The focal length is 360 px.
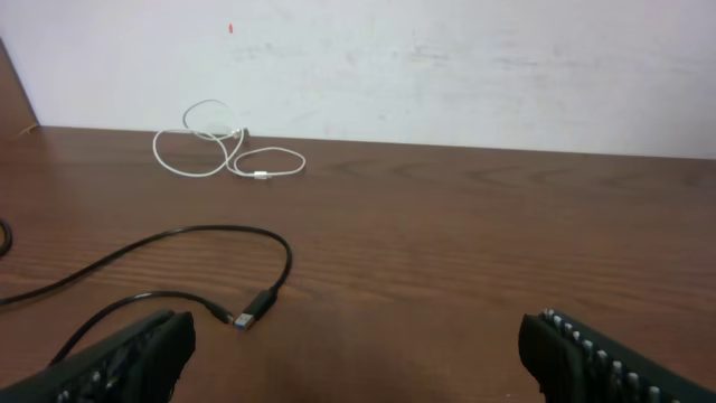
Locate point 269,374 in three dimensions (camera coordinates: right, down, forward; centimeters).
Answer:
(-6.5, 12.2, 25.7)

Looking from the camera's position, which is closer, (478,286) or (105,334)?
(105,334)

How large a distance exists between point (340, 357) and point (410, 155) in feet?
1.225

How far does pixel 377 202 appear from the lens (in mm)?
459

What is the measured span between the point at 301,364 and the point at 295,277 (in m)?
0.092

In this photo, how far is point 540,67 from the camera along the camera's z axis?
545mm

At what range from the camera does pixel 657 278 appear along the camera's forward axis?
0.359 m

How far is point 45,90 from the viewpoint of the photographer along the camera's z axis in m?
0.586

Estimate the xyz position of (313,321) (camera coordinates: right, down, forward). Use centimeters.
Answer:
(-3.8, 9.8, 29.8)

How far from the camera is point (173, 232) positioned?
1.275 ft

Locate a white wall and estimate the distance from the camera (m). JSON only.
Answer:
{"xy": [449, 56], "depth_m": 0.541}

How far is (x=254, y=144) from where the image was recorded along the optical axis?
1.930 ft

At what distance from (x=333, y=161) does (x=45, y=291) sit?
0.360 meters

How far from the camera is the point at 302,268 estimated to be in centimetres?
35.2

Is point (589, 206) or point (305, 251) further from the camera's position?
point (589, 206)

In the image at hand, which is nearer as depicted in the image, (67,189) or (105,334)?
(105,334)

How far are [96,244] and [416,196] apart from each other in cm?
36.3

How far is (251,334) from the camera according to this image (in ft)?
0.935
